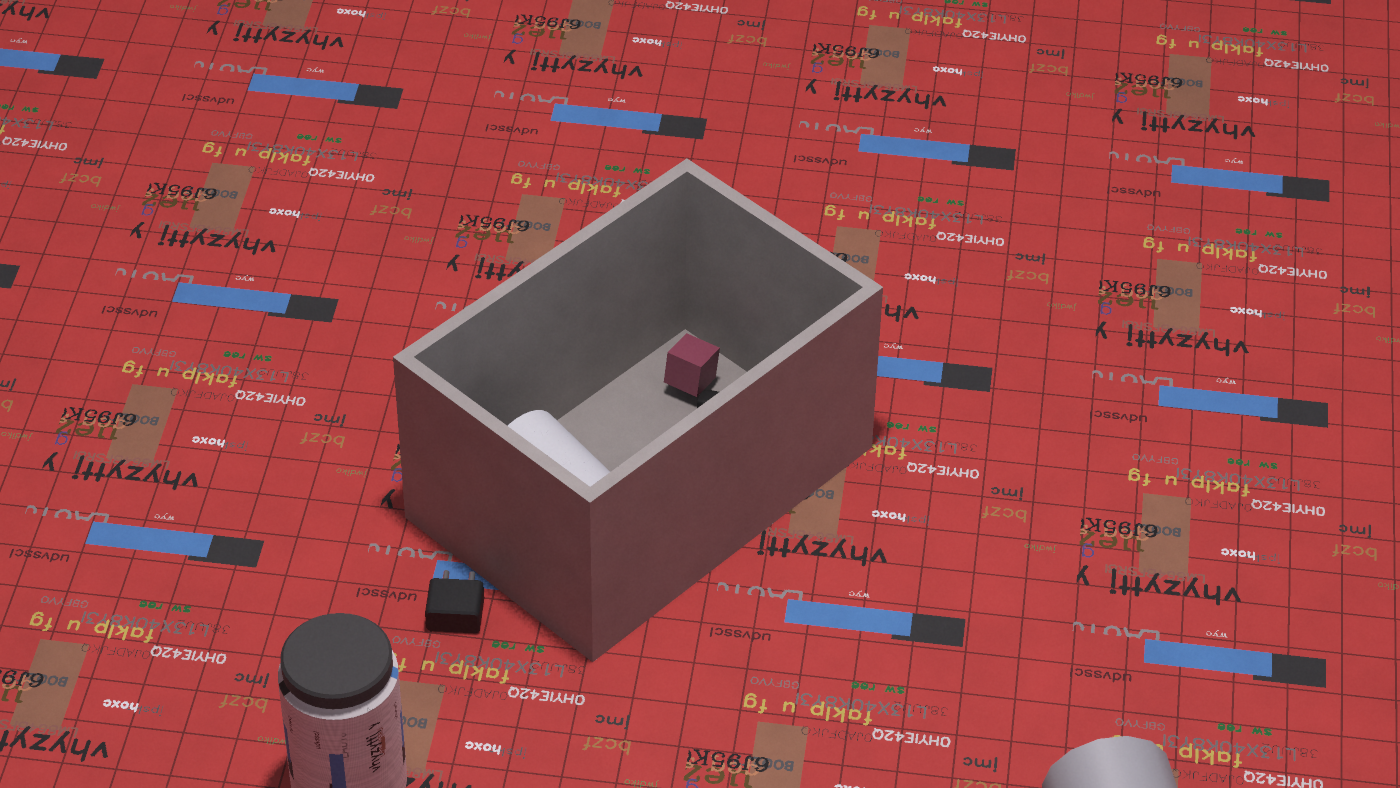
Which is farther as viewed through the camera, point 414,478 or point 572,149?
point 572,149

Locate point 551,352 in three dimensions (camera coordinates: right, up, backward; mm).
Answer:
(-112, 31, -2503)

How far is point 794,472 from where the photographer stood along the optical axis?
8.119ft

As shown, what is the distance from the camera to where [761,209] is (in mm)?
2483

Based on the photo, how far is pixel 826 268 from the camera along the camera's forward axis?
2.447 m

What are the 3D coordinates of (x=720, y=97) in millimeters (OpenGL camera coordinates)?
(17, 252, -2833)

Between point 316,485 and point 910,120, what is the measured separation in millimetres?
633

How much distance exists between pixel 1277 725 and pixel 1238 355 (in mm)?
372

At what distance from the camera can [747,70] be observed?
112.53 inches

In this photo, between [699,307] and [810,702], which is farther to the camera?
[699,307]

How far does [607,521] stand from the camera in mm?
2305

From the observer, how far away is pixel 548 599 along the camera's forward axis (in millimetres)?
2394

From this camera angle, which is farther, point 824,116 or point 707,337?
point 824,116

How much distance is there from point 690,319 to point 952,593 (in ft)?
1.085

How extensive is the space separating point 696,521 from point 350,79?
0.643m

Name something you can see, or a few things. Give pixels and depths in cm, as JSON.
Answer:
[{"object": "jar", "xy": [342, 705], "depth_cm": 219.6}]

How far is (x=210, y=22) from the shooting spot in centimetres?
289.5

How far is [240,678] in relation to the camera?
2381 millimetres
